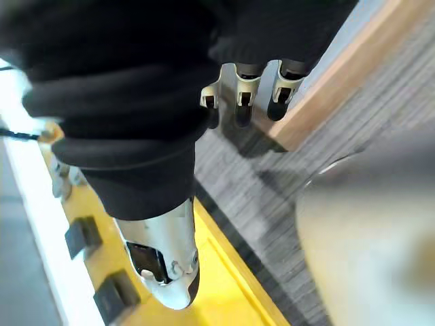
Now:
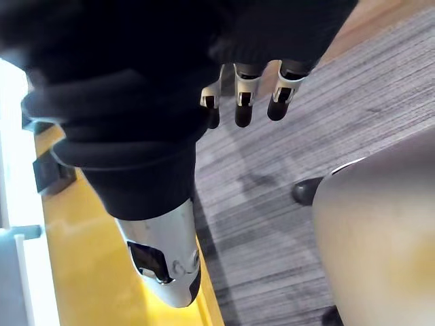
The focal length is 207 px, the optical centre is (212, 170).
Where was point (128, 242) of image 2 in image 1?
on the gripper
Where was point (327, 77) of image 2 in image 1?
[345, 107]
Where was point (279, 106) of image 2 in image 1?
on the gripper
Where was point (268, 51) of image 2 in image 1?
on the gripper
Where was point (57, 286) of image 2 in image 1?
out of view
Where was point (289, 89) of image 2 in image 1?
on the gripper
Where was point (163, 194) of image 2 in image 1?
on the gripper
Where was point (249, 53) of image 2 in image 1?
on the gripper
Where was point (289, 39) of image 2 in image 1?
on the gripper
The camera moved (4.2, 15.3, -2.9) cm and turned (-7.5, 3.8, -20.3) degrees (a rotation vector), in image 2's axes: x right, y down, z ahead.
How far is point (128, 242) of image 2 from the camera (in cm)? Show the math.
Match in image 1: it moves with the camera, so can't triangulate
Estimated depth ≈ 8.0 cm
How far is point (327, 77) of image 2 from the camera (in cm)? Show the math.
Match in image 1: (345, 107)
Lens distortion: small
Corrected for the turn = (345, 107) rotated by (7.5, -3.8, 20.3) degrees = (348, 128)
Shift in y = 128 - 77 = 51 px
Pixels from centre = 128 - 170 = -42 px
Depth = (focal length × move down - pixels from centre × move ahead) / shift = (207 × 15.3 - (-42) × (-2.9)) / 51 = (3167.1 - 121.8) / 51 = 3045.3 / 51 = 59.7 cm
